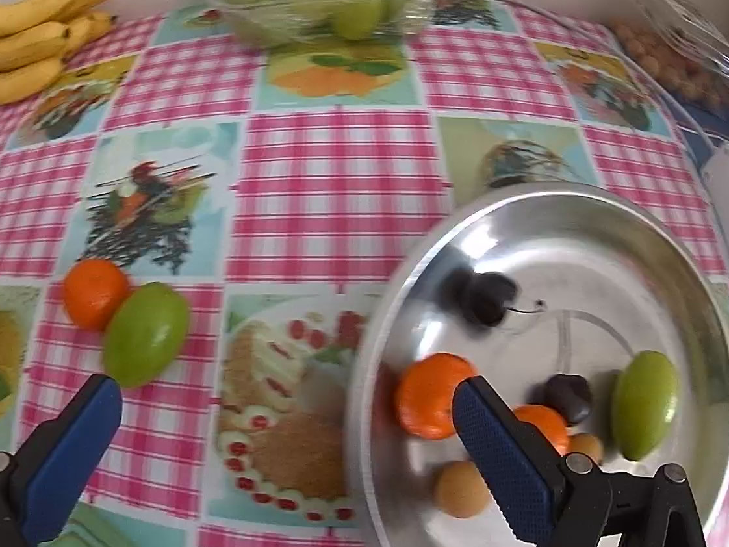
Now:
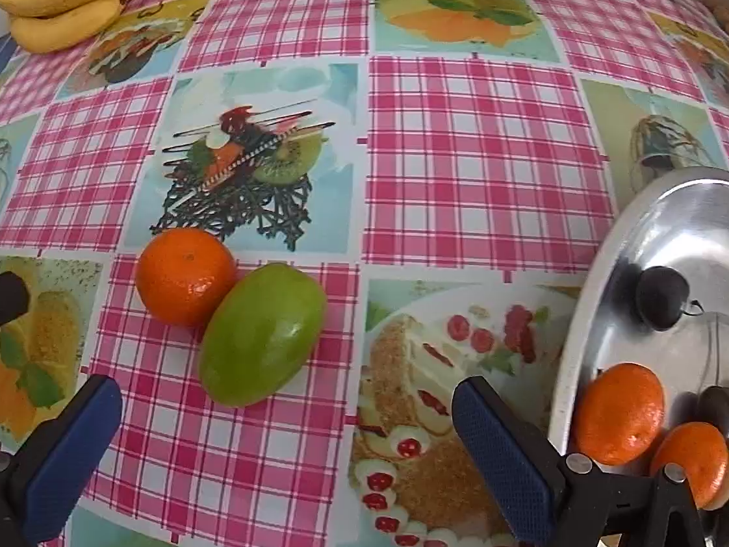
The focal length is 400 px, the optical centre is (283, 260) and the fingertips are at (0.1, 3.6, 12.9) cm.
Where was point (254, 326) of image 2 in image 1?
[137, 330]
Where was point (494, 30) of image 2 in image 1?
[361, 82]
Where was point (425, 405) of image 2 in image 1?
[272, 389]
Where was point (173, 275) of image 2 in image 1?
[84, 294]
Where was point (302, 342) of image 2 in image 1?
[171, 342]
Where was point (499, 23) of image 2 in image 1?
[368, 74]
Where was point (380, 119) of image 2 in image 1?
[250, 169]
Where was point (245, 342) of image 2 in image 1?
[131, 343]
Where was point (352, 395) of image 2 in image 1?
[216, 382]
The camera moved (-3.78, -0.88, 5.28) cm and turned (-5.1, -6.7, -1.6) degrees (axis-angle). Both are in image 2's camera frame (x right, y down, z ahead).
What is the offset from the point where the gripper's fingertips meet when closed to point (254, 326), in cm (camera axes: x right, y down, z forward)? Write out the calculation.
Same point in image 1: (137, 330)
Lens distortion: too large to triangulate
Estimated depth ≈ 12.8 cm
Right of the camera = (x - centre x) * depth / focal length = (254 - 283) * 12.8 / 400 = -0.9 cm
Down from the camera = (y - centre y) * depth / focal length = (326 - 260) * 12.8 / 400 = 2.1 cm
Offset = (right, down, depth) - fingertips = (-0.9, 2.1, 12.8) - (0.1, 3.6, 12.9) = (-1.0, -1.5, -0.1) cm
Would closing now pinch that exact spot? maybe
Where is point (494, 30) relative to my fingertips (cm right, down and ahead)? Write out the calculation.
Same point in image 1: (361, 82)
Lens distortion: too large to triangulate
Estimated depth ≈ 18.9 cm
Right of the camera ≈ 12.8 cm
Down from the camera ≈ -14.0 cm
Offset = (right, down, depth) - fingertips = (12.8, -14.0, 18.9) - (0.1, 3.6, 12.9) = (12.7, -17.6, 6.0) cm
Would closing now pinch that exact spot? no
